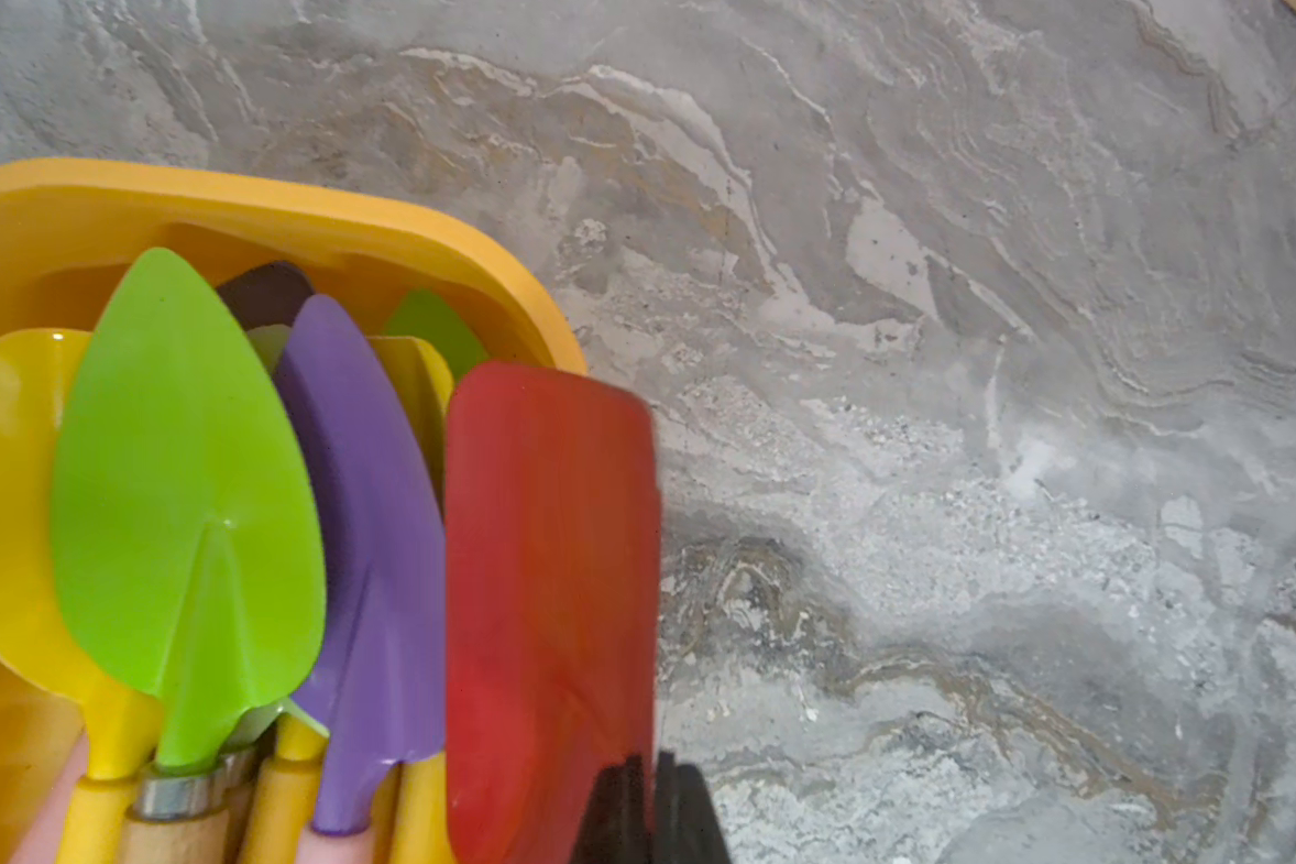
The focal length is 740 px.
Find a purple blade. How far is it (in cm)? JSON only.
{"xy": [377, 682], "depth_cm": 16.6}
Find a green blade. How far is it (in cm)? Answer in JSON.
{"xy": [186, 540], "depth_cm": 16.2}
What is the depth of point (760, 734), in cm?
21.3
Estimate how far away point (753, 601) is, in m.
0.215
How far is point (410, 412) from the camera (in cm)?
16.9
